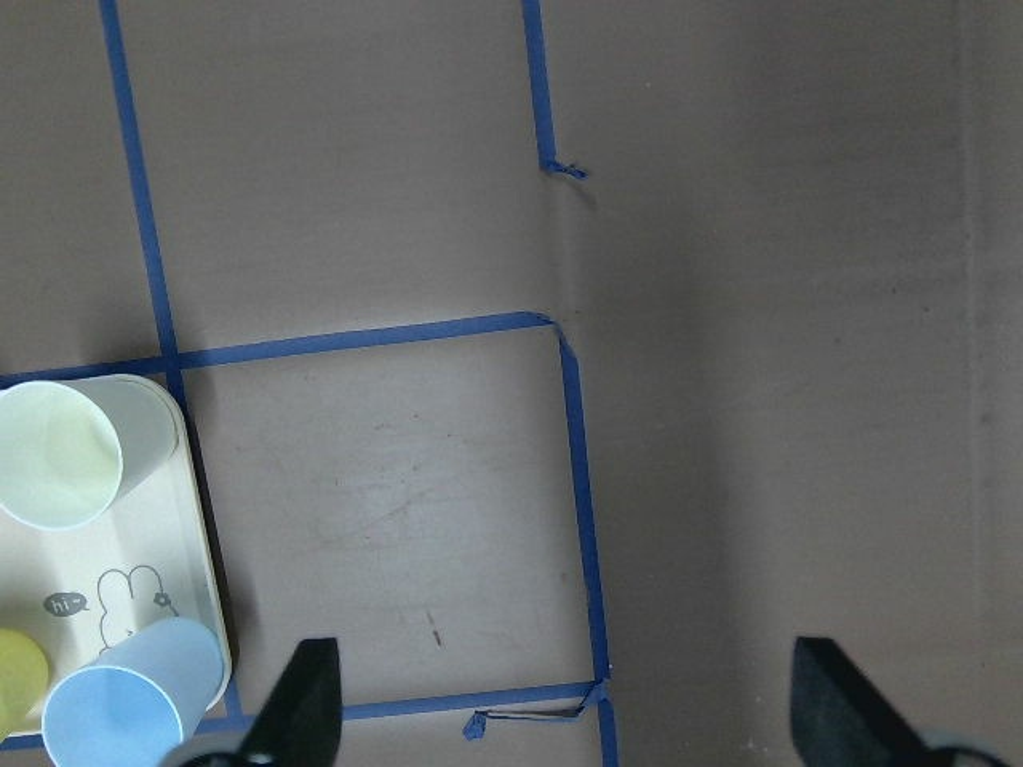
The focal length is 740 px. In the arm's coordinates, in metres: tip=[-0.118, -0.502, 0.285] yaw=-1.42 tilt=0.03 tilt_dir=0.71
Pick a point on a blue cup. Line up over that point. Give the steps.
Blue cup: pixel (120, 719)
Spot straight below the gripper: (546, 436)
Gap right in the picture: about -0.260 m
Gap up in the picture: about -0.162 m
Picture right, in the arm's axes = (cos(yaw), sin(yaw)) = (cos(-1.42), sin(-1.42)) = (0.150, -0.989)
Picture up, in the arm's axes = (-sin(yaw), cos(yaw)) = (0.989, 0.150)
Move = gap right * picture right + gap up * picture up = -0.260 * (0.150, -0.989) + (-0.162) * (0.989, 0.150) = (-0.199, 0.233) m
Target = tip + move = (-0.118, -0.502) + (-0.199, 0.233) = (-0.317, -0.269) m
Distance to move = sqrt((-0.199)^2 + 0.233^2) = 0.306 m
Lined up before the move (within 0.02 m)? 0.306 >= 0.02, so no
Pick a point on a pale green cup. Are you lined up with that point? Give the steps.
Pale green cup: pixel (56, 456)
Spot straight below the gripper: (546, 436)
Gap right in the picture: about -0.301 m
Gap up in the picture: about -0.005 m
Picture right, in the arm's axes = (cos(yaw), sin(yaw)) = (cos(-1.42), sin(-1.42)) = (0.150, -0.989)
Picture up, in the arm's axes = (-sin(yaw), cos(yaw)) = (0.989, 0.150)
Move = gap right * picture right + gap up * picture up = -0.301 * (0.150, -0.989) + (-0.005) * (0.989, 0.150) = (-0.050, 0.297) m
Target = tip + move = (-0.118, -0.502) + (-0.050, 0.297) = (-0.168, -0.205) m
Distance to move = sqrt((-0.050)^2 + 0.297^2) = 0.301 m
Lined up (within 0.02 m)? 0.301 >= 0.02, so no
